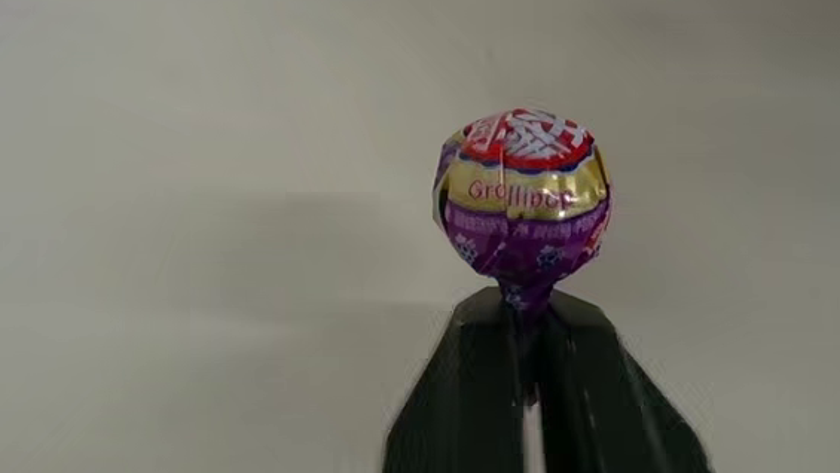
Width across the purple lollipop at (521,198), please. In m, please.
Approx. 0.028 metres
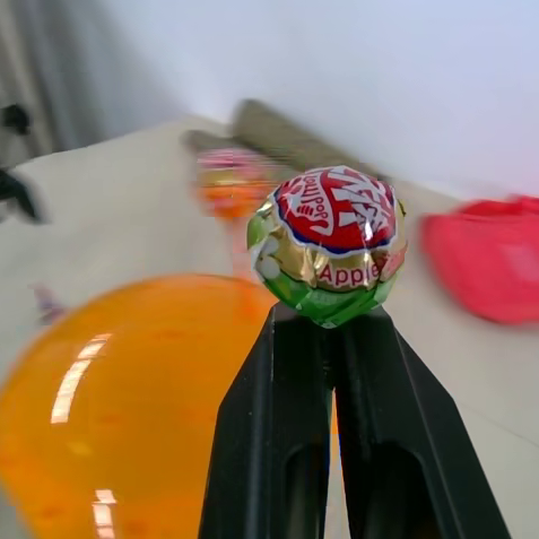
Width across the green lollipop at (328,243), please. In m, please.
Approx. 0.026 metres
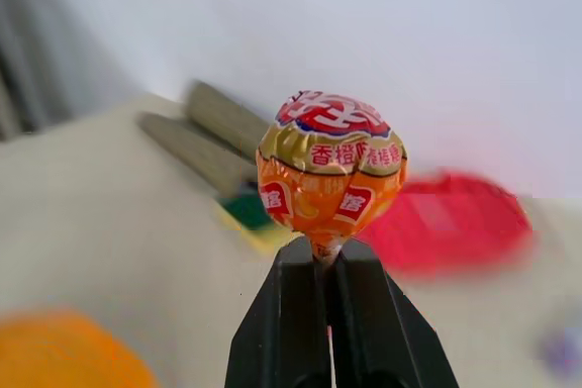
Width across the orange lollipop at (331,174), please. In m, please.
Approx. 0.031 metres
